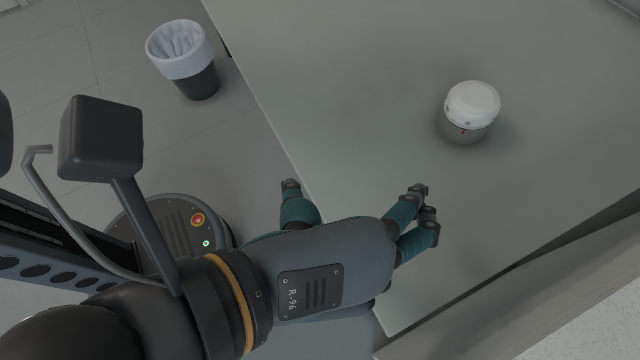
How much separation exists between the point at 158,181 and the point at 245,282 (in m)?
1.394

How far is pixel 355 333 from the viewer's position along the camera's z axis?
105.2 cm

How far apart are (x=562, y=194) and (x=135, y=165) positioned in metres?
0.445

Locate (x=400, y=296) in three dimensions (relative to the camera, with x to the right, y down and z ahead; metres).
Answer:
(0.087, 0.126, 0.347)

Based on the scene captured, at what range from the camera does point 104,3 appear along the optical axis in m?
2.023

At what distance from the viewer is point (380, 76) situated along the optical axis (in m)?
0.491

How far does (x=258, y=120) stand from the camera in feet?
4.884

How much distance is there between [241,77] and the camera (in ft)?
5.326

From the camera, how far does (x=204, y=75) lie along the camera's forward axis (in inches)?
57.46

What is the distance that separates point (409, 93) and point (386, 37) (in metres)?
0.124

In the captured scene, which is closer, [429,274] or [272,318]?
[272,318]

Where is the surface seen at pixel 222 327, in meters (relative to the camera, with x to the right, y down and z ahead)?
(-0.045, 0.068, 0.146)

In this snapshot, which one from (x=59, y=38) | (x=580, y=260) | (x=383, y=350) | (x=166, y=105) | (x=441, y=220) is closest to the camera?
(x=441, y=220)

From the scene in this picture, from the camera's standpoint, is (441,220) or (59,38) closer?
(441,220)

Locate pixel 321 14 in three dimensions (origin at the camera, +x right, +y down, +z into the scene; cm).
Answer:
(0.3, -29.4, 56.8)

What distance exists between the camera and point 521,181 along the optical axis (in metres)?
0.393

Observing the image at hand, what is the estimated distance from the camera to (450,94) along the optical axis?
392 mm

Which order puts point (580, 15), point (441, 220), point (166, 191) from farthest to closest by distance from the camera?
point (166, 191), point (580, 15), point (441, 220)

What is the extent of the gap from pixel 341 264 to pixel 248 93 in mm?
1505

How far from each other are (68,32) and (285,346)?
218.5cm

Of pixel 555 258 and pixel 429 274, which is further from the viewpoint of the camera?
pixel 555 258

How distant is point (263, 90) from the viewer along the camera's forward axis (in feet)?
1.638

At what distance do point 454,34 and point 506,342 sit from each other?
17.75 inches
